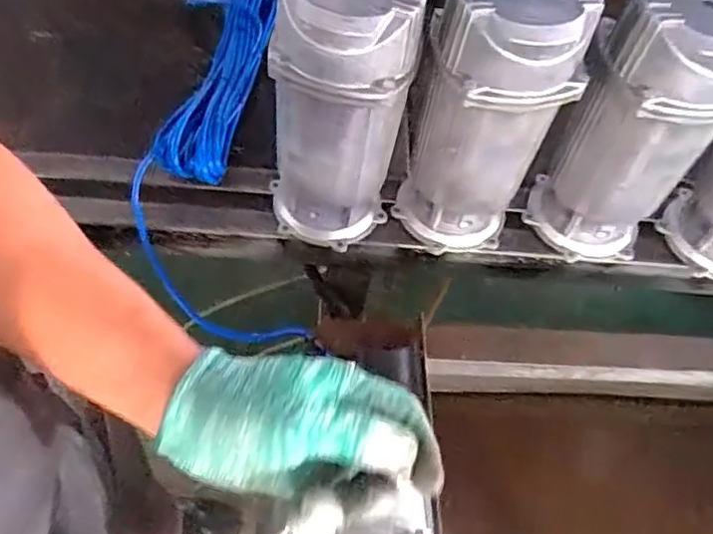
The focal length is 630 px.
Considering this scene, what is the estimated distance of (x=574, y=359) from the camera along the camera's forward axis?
2.248ft

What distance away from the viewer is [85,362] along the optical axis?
34.4 centimetres

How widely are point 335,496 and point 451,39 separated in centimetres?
39.8

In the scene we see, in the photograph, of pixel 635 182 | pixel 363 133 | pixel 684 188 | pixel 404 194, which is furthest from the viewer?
pixel 684 188

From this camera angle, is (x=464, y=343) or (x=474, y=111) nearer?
(x=474, y=111)

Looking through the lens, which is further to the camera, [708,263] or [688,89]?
[708,263]

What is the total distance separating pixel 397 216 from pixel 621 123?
0.265 m

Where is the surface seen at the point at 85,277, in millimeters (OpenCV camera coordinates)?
(-153, 6, 346)

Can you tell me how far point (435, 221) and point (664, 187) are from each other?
0.234m

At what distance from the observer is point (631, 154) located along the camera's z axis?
0.621m

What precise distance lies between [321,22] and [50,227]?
0.271 meters

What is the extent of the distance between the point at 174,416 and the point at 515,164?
0.433 metres

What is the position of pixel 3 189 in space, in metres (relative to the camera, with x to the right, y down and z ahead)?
(-0.212, -0.046, 0.363)

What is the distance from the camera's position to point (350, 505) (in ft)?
1.139

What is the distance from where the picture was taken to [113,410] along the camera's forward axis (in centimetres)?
35.8

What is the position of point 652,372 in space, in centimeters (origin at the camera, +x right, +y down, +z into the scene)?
(31.3, 11.1, 70.5)

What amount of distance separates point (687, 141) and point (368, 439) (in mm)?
446

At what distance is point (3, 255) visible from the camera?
0.335 meters

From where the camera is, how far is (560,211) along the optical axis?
29.25 inches

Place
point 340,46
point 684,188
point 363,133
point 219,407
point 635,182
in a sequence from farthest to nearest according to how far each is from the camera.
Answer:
point 684,188
point 635,182
point 363,133
point 340,46
point 219,407

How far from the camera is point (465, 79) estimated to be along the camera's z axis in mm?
552

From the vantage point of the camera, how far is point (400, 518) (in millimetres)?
469

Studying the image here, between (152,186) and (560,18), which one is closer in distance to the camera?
(560,18)
